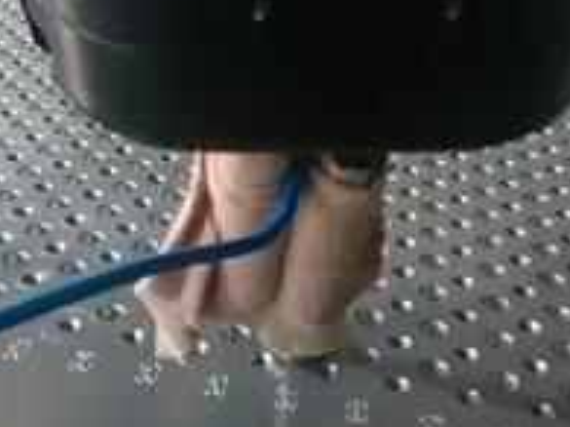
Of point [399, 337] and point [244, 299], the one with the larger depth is point [399, 337].
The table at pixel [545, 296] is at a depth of 30.8 cm.
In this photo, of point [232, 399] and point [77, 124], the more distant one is point [77, 124].
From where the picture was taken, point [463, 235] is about 33.8 cm away.
